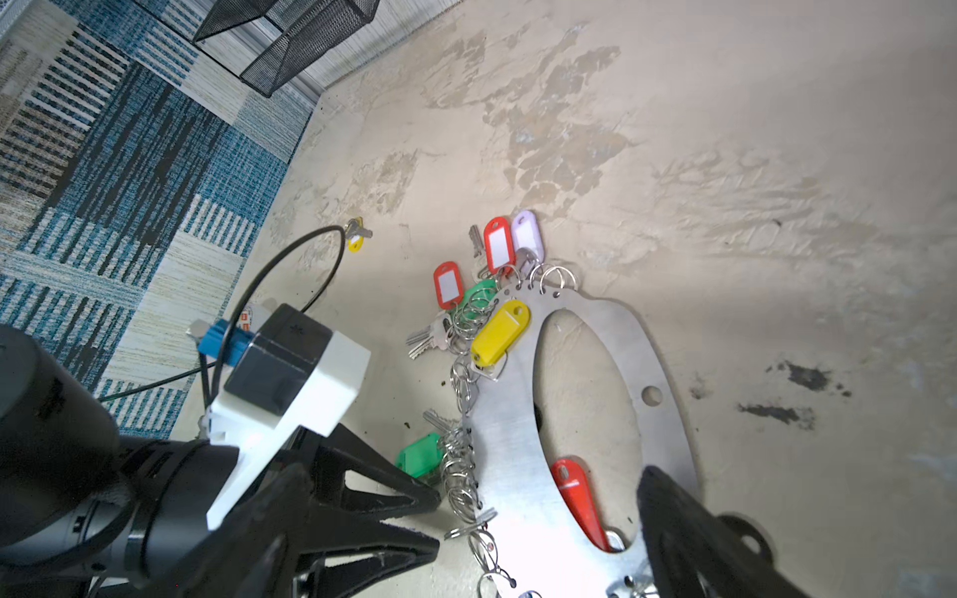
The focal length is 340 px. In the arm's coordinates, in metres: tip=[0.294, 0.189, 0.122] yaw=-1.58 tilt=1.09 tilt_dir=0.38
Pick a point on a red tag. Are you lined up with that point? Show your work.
Red tag: pixel (577, 497)
Going straight down, the gripper lands at: (591, 487)
Gap right in the picture ~ -0.008 m
Gap up in the picture ~ -0.004 m
Picture right, in the arm's axes = (cos(yaw), sin(yaw)) = (cos(-1.58), sin(-1.58)) = (-0.009, -1.000)
Picture up, in the arm's axes = (-sin(yaw), cos(yaw)) = (1.000, -0.009)
Move = gap right * picture right + gap up * picture up = -0.008 * (-0.009, -1.000) + (-0.004) * (1.000, -0.009) = (-0.004, 0.008) m
New position = tip + move = (0.294, 0.189) + (-0.004, 0.008) = (0.290, 0.197) m
Distance to move = sqrt((-0.004)**2 + 0.008**2) = 0.009 m
Lined up (within 0.02 m)? 0.009 < 0.02, so yes
